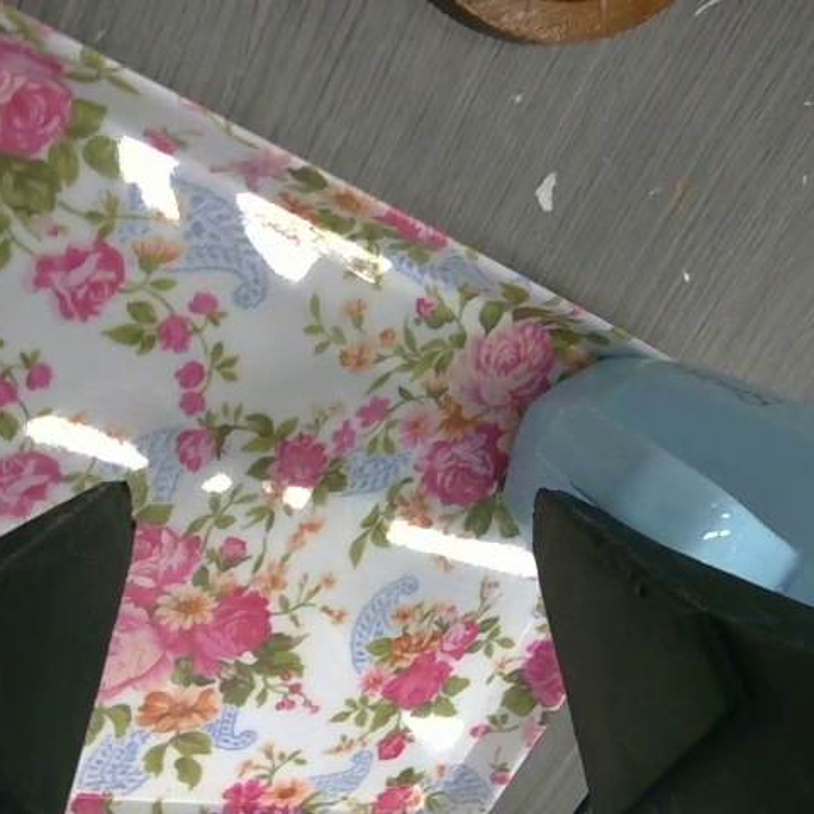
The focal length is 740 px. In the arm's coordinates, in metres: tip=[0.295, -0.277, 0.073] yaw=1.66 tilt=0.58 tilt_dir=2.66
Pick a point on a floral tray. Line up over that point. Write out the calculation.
Floral tray: at (0, 289)
Going straight down, the gripper lands at: (267, 407)
Gap right in the picture: about -0.060 m
Gap up in the picture: about 0.037 m
Picture right, in the arm's axes = (cos(yaw), sin(yaw)) = (cos(1.66), sin(1.66)) = (-0.089, 0.996)
Picture up, in the arm's axes = (-sin(yaw), cos(yaw)) = (-0.996, -0.089)
Move = gap right * picture right + gap up * picture up = -0.060 * (-0.089, 0.996) + 0.037 * (-0.996, -0.089) = (-0.032, -0.063) m
Target = tip + move = (0.295, -0.277) + (-0.032, -0.063) = (0.263, -0.340) m
Distance to move = sqrt((-0.032)^2 + (-0.063)^2) = 0.071 m
Lined up before the move (within 0.02 m)? 0.071 >= 0.02, so no
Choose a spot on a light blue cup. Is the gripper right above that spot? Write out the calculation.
Light blue cup: at (758, 484)
Going straight down, the gripper lands at: (267, 407)
Gap right in the picture: about 0.086 m
Gap up in the picture: about 0.002 m
Picture right, in the arm's axes = (cos(yaw), sin(yaw)) = (cos(1.66), sin(1.66)) = (-0.089, 0.996)
Picture up, in the arm's axes = (-sin(yaw), cos(yaw)) = (-0.996, -0.089)
Move = gap right * picture right + gap up * picture up = 0.086 * (-0.089, 0.996) + 0.002 * (-0.996, -0.089) = (-0.010, 0.085) m
Target = tip + move = (0.295, -0.277) + (-0.010, 0.085) = (0.285, -0.192) m
Distance to move = sqrt((-0.010)^2 + 0.085^2) = 0.086 m
Lined up (within 0.02 m)? 0.086 >= 0.02, so no
